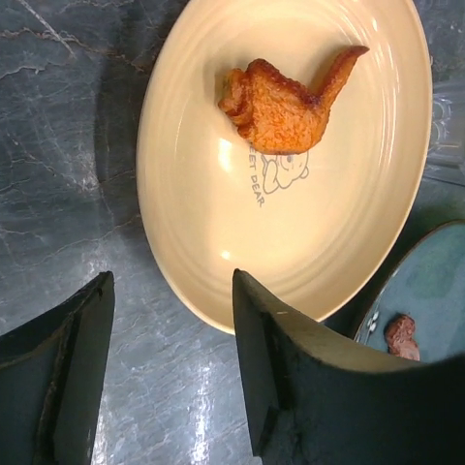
Up or down in the image: which way must the yellow plate at (310, 222) move to reach the food at (282, 116)?
Answer:
up
Does the hand show up to the left of the yellow plate at (310, 222) in the frame?
Answer:
yes
Along the horizontal axis, is the food at (282, 116) left of the end effector?
Answer:
no
